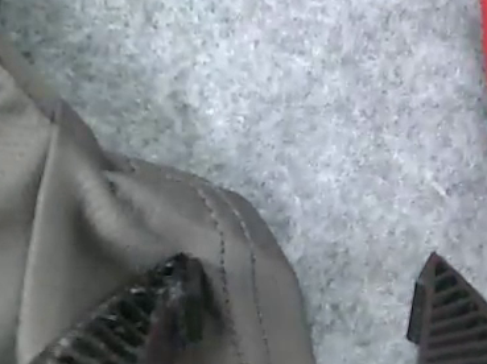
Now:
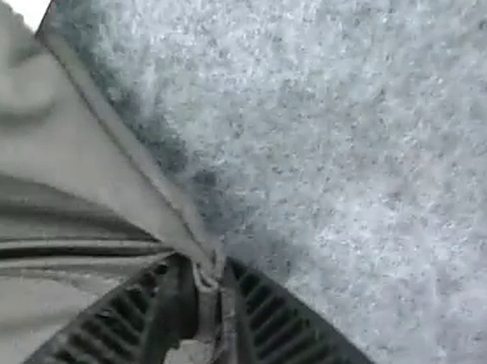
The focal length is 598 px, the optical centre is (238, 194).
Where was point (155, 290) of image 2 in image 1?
on the gripper
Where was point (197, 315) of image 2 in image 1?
moved
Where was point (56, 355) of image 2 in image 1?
on the gripper
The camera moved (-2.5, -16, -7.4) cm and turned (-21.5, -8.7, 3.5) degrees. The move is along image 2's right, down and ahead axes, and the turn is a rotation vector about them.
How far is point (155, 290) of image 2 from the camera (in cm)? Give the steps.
In image 1: it moves with the camera, so can't triangulate
Depth ≈ 11.9 cm
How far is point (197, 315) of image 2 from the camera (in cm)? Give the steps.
In image 1: it moved, so can't triangulate
Depth ≈ 13.1 cm
